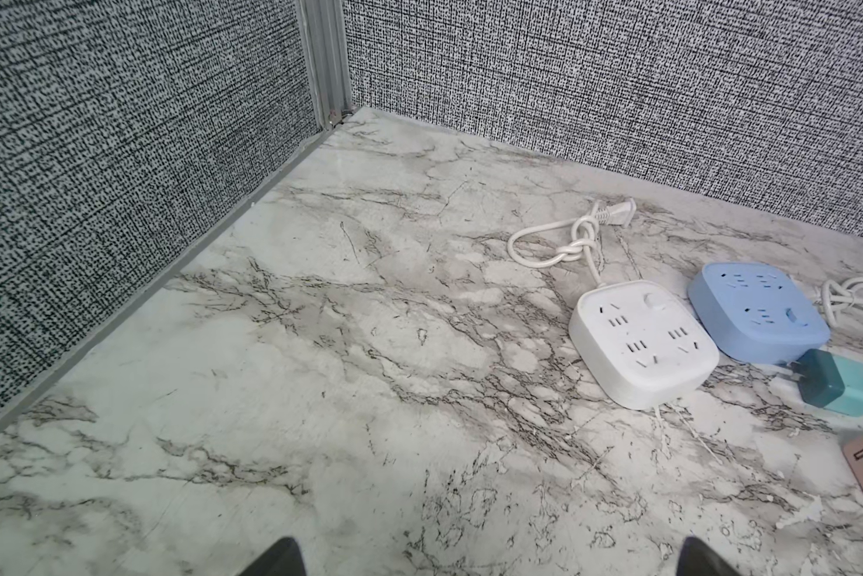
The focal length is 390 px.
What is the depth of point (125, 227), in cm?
34.7
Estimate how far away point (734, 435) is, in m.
0.301
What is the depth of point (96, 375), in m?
0.263
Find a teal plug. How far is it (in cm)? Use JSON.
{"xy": [837, 381], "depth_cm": 31.2}
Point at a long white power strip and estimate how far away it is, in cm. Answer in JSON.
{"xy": [646, 347], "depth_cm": 30.1}
